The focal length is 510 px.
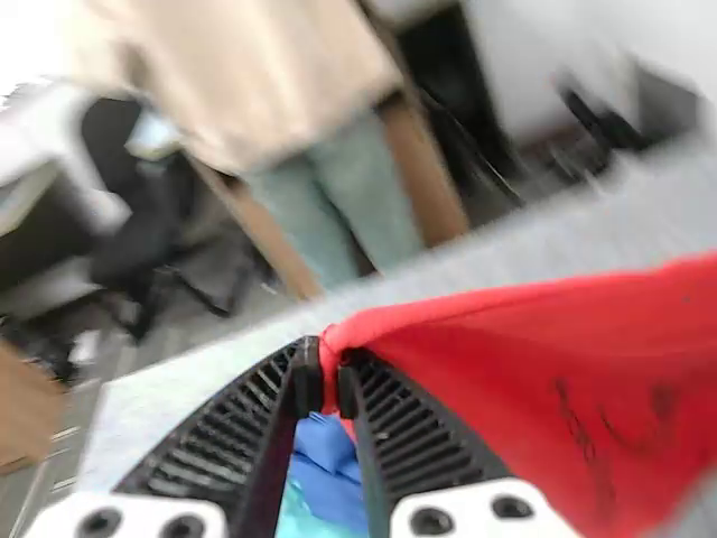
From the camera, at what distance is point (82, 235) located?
231.2 centimetres

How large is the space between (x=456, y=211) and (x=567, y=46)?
84.0 cm

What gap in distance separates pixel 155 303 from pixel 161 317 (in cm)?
7.7

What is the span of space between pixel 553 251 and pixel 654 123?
1142mm

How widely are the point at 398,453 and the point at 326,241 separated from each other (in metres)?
1.08

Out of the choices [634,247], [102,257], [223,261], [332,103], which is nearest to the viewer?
[634,247]

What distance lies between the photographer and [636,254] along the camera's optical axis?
0.54m

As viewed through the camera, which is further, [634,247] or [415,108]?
[415,108]

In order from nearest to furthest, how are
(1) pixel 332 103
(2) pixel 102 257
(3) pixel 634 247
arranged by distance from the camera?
(3) pixel 634 247 → (1) pixel 332 103 → (2) pixel 102 257

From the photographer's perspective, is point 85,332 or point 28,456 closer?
point 28,456

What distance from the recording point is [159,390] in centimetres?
69.1

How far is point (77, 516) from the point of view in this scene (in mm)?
70

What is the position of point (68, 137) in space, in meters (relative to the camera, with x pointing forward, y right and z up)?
(2.101, -1.140, 0.516)

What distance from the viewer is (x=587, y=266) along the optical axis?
549mm

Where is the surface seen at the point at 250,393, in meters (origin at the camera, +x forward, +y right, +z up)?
(0.105, -0.020, -0.027)

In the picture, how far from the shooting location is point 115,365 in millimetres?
2272

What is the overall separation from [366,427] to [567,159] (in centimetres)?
207.1

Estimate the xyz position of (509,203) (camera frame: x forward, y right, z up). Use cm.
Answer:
(193.3, 61.4, 22.6)

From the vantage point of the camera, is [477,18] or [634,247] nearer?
[634,247]

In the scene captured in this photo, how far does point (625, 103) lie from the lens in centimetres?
158.2

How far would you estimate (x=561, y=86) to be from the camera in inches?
72.19

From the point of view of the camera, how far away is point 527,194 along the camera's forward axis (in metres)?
1.92

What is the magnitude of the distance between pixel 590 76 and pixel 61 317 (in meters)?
2.70
